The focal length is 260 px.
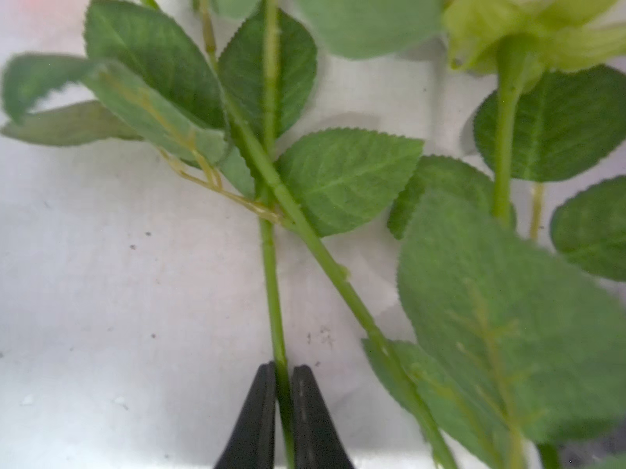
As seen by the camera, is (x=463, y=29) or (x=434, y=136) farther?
(x=434, y=136)

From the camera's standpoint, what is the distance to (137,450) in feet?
0.289

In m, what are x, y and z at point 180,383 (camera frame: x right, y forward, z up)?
(-0.048, 0.091, -0.050)

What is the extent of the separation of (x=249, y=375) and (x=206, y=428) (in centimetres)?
2.3

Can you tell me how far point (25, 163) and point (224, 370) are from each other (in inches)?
4.10

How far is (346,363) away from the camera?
0.098m

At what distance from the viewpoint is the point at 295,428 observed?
0.075 m

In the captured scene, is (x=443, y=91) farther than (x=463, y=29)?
Yes

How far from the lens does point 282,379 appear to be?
3.56 inches

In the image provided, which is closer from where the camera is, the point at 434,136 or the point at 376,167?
the point at 376,167

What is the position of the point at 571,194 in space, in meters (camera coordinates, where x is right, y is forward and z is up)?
(0.095, 0.108, 0.014)

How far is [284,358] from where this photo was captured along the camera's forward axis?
9.3 centimetres

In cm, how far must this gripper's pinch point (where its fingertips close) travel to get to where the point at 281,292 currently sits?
3.0

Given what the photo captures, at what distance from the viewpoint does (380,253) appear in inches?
3.98

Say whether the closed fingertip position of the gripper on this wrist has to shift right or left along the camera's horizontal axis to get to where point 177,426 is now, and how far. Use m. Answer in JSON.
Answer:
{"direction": "left", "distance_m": 0.039}

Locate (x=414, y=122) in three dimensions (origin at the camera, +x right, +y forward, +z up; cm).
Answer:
(3.7, 10.3, 4.0)

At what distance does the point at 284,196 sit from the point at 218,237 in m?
0.031

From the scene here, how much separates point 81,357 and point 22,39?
0.116 metres

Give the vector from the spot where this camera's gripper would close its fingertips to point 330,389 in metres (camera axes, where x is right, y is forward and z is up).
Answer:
(0.016, 0.002, -0.003)

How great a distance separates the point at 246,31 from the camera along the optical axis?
0.088m

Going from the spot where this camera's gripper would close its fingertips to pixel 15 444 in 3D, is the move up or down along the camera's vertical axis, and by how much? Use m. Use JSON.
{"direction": "down", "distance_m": 0.020}

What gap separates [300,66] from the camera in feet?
0.299

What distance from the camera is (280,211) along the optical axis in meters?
0.089

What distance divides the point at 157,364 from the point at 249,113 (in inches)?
3.55

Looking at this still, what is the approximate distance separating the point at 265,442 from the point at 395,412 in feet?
0.188
